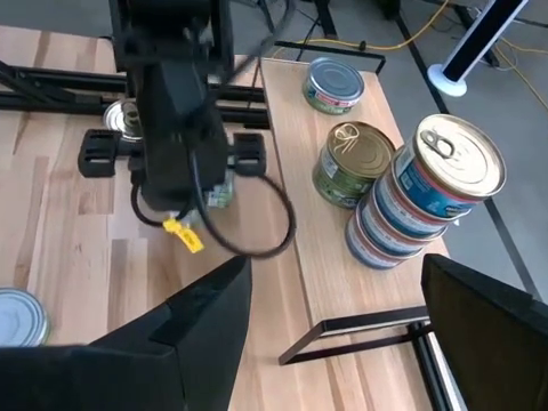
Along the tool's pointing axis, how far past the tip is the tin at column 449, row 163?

20.3 cm

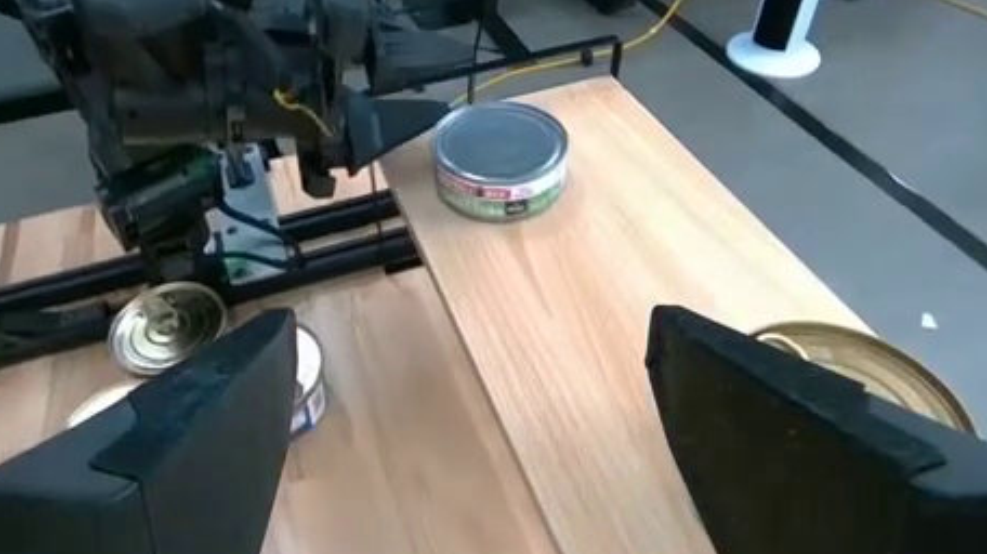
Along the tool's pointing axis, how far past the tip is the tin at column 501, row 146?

33.6 cm

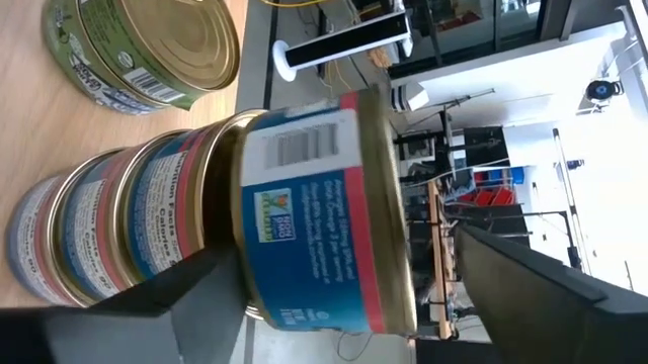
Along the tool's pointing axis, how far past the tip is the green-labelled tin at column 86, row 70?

9.0 cm

